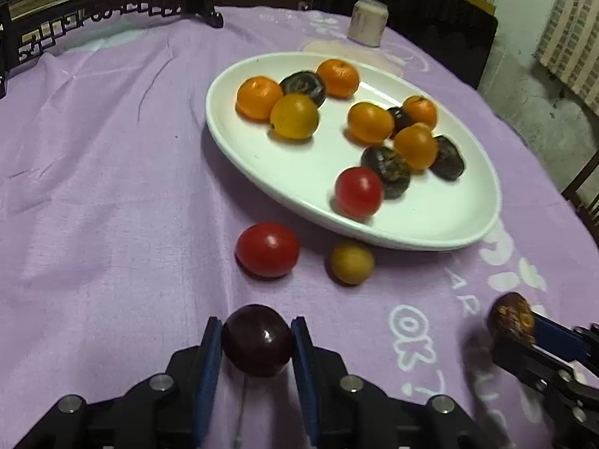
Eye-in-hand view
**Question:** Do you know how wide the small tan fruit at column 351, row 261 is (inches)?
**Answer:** 1.0 in.

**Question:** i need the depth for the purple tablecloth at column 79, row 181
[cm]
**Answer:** 19.0 cm.

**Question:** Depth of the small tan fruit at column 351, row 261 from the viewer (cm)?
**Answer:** 15.9 cm.

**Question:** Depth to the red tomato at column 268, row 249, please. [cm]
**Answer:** 15.3 cm.

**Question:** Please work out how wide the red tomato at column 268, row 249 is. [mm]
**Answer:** 33 mm.

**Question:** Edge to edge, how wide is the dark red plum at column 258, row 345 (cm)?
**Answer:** 2.6 cm.

